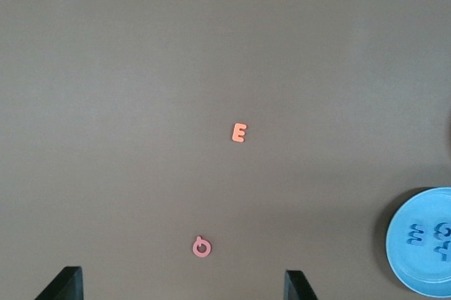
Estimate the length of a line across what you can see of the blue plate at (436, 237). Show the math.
Real size ~ 19.2 cm
Edges: (436, 188), (436, 296)
Size in the image = 296 - 188 = 108 px
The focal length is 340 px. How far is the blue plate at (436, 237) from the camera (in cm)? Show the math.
Depth = focal length * real size / size in the image = 340 * 19.2 / 108 = 60.4 cm
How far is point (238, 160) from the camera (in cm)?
62.0
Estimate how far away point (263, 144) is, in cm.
61.6
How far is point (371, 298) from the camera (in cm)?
63.0
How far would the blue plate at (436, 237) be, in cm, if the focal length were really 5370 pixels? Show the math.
Depth = focal length * real size / size in the image = 5370 * 19.2 / 108 = 954.7 cm
